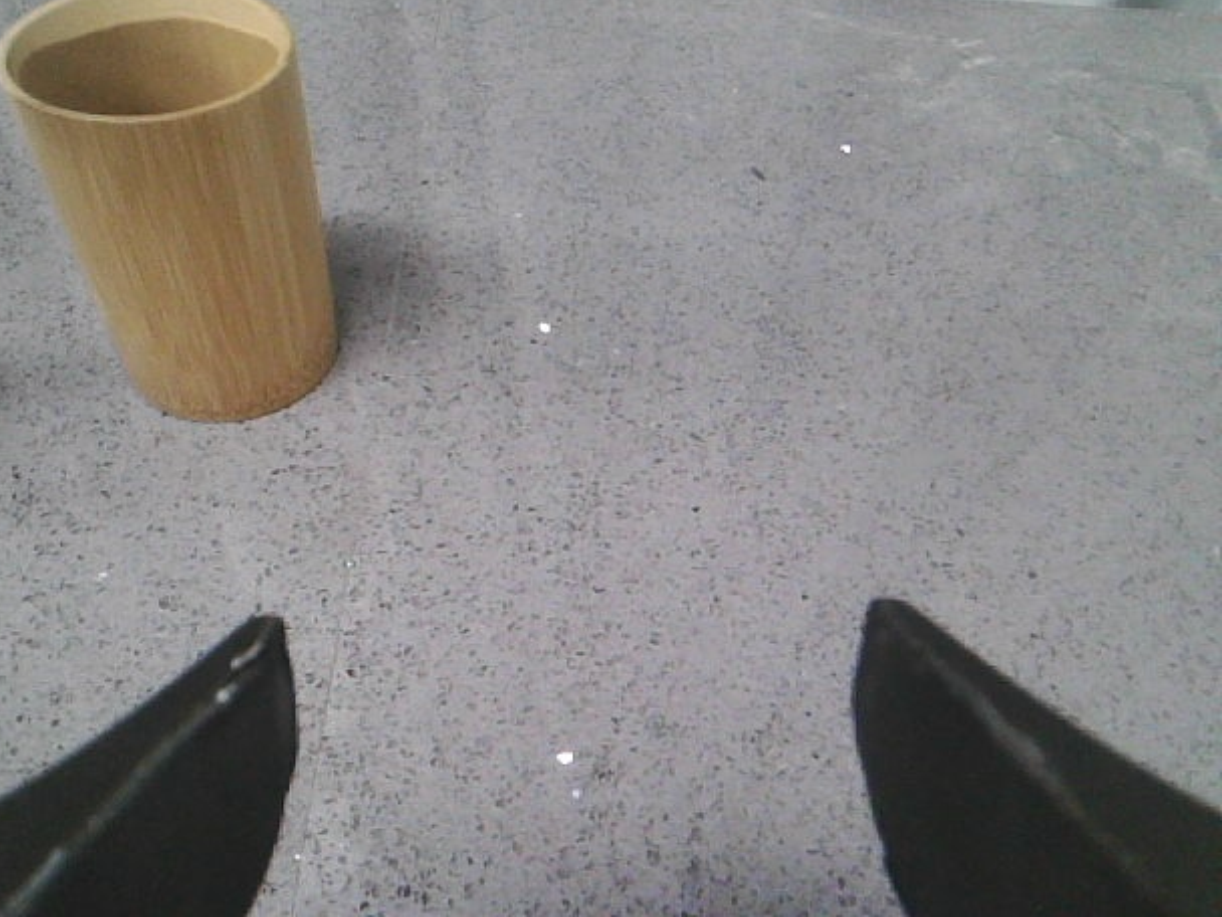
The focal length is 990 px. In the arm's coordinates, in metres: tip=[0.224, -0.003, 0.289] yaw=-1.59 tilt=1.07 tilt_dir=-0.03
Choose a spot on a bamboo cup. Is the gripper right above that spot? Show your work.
Bamboo cup: at (173, 194)
Going straight down, the gripper lands: below the image
Error right in the image ~ -0.115 m
Error up in the image ~ 0.181 m
Image right, in the arm's axes = (cos(yaw), sin(yaw)) = (cos(-1.59), sin(-1.59)) = (-0.019, -1.000)
Image up, in the arm's axes = (-sin(yaw), cos(yaw)) = (1.000, -0.019)
Move = error right * image right + error up * image up = -0.115 * (-0.019, -1.000) + 0.181 * (1.000, -0.019) = (0.183, 0.112) m
Goal = tip + move = (0.224, -0.003) + (0.183, 0.112) = (0.407, 0.109) m
Distance to move = sqrt(0.183**2 + 0.112**2) = 0.215 m
Lined up (within 0.02 m)? 0.215 >= 0.02, so no
